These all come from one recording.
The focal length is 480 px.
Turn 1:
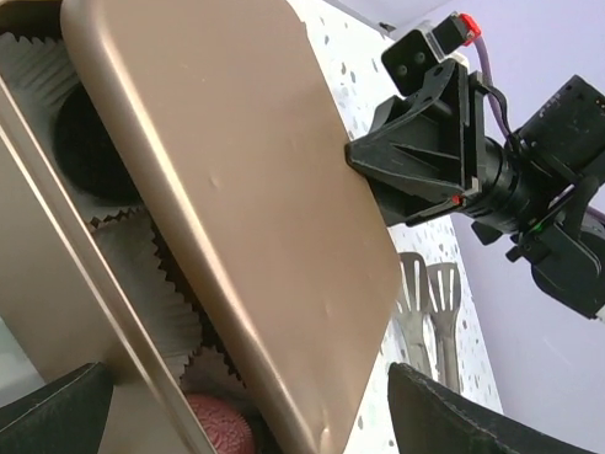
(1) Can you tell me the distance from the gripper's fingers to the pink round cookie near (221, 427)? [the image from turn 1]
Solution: 3.3 centimeters.
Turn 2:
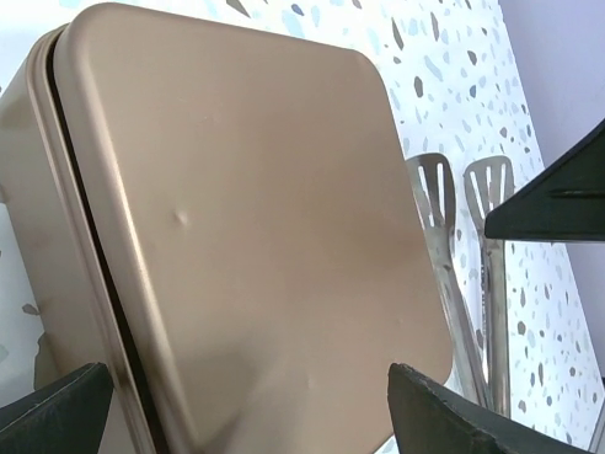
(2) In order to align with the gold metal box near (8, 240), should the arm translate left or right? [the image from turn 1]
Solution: Left.
